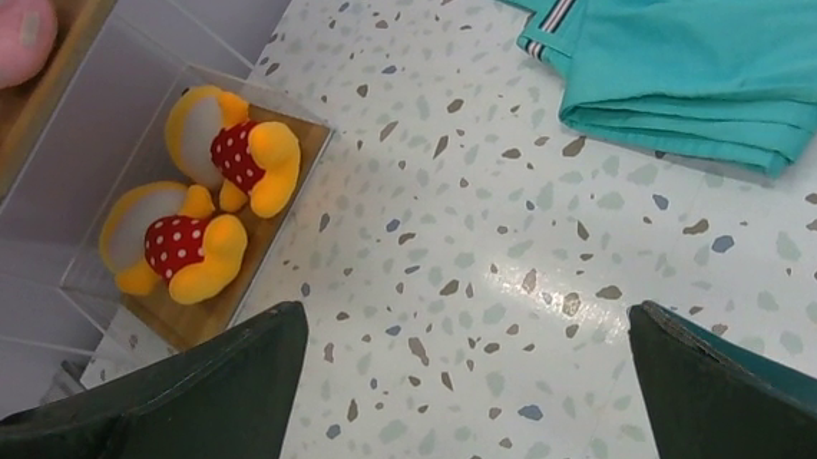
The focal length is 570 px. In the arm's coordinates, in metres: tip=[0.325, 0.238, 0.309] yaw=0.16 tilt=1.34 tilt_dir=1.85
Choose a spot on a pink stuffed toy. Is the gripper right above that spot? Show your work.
Pink stuffed toy: at (26, 12)
Where the gripper would land: (656, 430)
Offset right in the image ~ -0.342 m
Offset up in the image ~ 0.267 m
Image right, in the arm's axes = (cos(yaw), sin(yaw)) = (cos(0.16), sin(0.16)) = (0.987, 0.159)
Image up, in the arm's axes = (-sin(yaw), cos(yaw)) = (-0.159, 0.987)
Move = offset right * image right + offset up * image up = -0.342 * (0.987, 0.159) + 0.267 * (-0.159, 0.987) = (-0.380, 0.209) m
New position = tip + move = (0.325, 0.238) + (-0.380, 0.209) = (-0.055, 0.447) m
Length of the move = sqrt((-0.380)**2 + 0.209**2) = 0.434 m
Lined up (within 0.02 m)? 0.434 >= 0.02, so no
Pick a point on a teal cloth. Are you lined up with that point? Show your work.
Teal cloth: at (714, 33)
Where the gripper would land: (656, 430)
Offset right in the image ~ 0.090 m
Offset up in the image ~ 0.268 m
Image right, in the arm's axes = (cos(yaw), sin(yaw)) = (cos(0.16), sin(0.16)) = (0.987, 0.159)
Image up, in the arm's axes = (-sin(yaw), cos(yaw)) = (-0.159, 0.987)
Move = offset right * image right + offset up * image up = 0.090 * (0.987, 0.159) + 0.268 * (-0.159, 0.987) = (0.046, 0.279) m
New position = tip + move = (0.325, 0.238) + (0.046, 0.279) = (0.371, 0.517) m
Length of the move = sqrt(0.046**2 + 0.279**2) = 0.283 m
Lined up (within 0.02 m)? 0.283 >= 0.02, so no
